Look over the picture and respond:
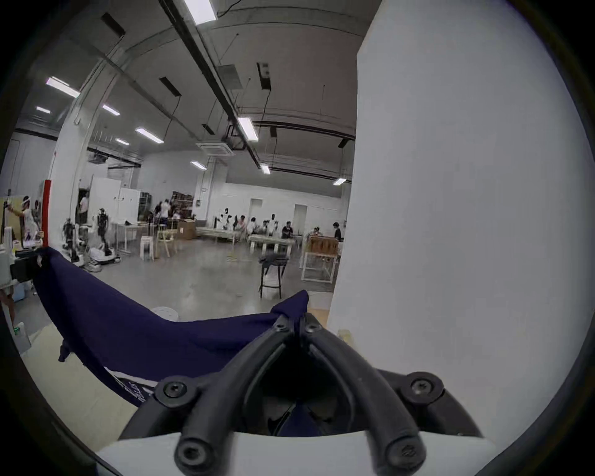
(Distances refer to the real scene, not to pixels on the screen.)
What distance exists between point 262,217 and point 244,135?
3.477 metres

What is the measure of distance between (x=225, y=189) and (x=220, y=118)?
2.982 meters

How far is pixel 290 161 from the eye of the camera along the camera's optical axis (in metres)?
7.588

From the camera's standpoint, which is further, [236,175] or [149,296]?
[236,175]

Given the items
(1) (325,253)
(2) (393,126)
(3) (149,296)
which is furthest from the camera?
(1) (325,253)

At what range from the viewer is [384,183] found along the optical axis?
2.229 feet

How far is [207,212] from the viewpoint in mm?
6796

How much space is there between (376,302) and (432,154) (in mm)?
555

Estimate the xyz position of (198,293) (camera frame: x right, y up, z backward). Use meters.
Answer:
(-1.624, -0.893, -2.521)

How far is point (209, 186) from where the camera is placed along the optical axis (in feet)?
22.301

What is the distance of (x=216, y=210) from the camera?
6857 millimetres

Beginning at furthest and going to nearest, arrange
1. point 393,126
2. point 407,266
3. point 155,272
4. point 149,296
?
point 155,272 > point 149,296 > point 393,126 > point 407,266

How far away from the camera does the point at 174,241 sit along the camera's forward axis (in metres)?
4.376

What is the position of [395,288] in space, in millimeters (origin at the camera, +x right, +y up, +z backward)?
(322, -164, -507)

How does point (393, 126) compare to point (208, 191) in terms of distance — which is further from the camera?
point (208, 191)

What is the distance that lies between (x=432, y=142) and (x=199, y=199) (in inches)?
317.58

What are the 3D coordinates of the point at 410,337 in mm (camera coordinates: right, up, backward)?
(311, -274, -373)

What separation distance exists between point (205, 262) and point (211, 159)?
5190mm

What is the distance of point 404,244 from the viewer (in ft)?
1.665

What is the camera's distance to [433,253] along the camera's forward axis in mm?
369

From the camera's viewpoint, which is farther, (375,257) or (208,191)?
(208,191)

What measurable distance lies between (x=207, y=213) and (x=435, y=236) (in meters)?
7.729

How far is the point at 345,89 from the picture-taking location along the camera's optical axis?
3.627 metres
